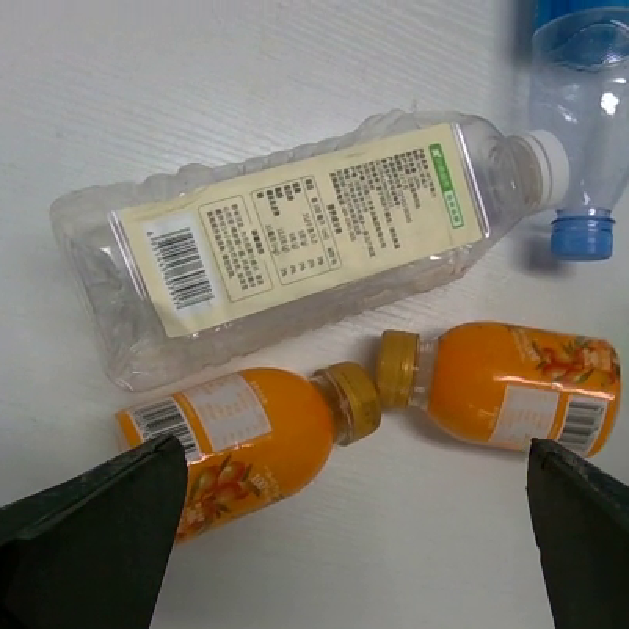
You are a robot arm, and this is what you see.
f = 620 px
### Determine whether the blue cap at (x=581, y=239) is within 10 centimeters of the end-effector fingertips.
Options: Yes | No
No

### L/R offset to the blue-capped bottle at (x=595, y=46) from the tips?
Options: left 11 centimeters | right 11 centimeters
right 11 centimeters

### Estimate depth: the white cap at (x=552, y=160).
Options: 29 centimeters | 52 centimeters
29 centimeters

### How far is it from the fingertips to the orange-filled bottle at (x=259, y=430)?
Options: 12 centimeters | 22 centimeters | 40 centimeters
12 centimeters

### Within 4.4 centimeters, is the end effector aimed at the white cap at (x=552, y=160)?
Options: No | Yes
No

